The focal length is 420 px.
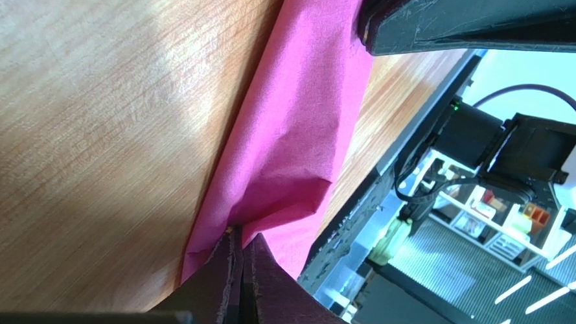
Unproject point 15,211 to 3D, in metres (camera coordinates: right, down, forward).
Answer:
(-0.044, 0.008, 0.063)

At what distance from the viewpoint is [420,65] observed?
0.963 feet

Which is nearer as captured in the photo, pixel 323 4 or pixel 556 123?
pixel 323 4

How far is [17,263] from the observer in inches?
2.73

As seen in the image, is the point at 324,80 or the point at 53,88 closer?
the point at 53,88

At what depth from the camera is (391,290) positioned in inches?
164.36

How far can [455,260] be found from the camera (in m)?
4.46

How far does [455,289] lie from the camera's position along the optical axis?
4279 millimetres

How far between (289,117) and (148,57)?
0.173 ft

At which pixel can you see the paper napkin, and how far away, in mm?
[291, 120], 119 mm

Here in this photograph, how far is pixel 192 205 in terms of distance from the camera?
0.379ft

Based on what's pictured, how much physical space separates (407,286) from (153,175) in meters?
4.42

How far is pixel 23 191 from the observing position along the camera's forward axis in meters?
0.06

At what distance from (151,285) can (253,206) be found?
0.04 meters

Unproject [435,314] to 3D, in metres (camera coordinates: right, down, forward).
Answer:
(1.373, 1.436, 4.029)

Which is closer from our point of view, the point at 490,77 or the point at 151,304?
the point at 151,304

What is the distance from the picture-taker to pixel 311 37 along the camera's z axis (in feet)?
0.34
